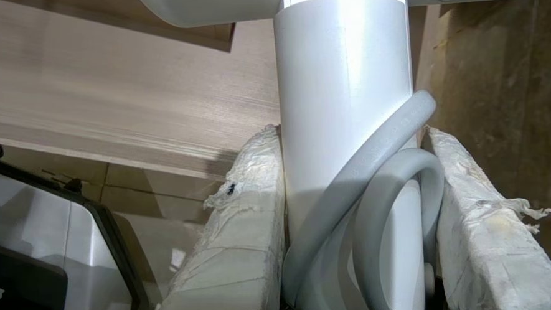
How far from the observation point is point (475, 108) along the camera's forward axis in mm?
553

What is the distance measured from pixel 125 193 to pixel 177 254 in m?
0.155

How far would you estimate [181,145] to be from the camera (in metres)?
0.575

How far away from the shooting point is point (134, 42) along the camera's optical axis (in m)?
0.581

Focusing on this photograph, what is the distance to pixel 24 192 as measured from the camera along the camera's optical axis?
571 mm

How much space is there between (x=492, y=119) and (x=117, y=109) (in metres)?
0.508

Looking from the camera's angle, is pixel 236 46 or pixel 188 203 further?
pixel 188 203

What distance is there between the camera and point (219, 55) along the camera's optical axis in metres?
0.592

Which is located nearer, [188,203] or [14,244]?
[14,244]

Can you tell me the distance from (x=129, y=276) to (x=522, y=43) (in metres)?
0.618

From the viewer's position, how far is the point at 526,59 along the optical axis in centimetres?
45.9

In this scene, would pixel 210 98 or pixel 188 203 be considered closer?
pixel 210 98

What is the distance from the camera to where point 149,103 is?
1.896 feet

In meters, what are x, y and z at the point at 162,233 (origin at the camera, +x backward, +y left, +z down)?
(-0.814, 0.219, 0.155)

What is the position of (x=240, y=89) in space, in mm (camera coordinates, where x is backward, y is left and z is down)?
(-592, 49, -94)

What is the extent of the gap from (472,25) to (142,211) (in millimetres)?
683

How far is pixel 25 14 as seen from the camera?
1.862ft

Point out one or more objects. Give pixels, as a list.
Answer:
- pale rubbery cord (383, 188)
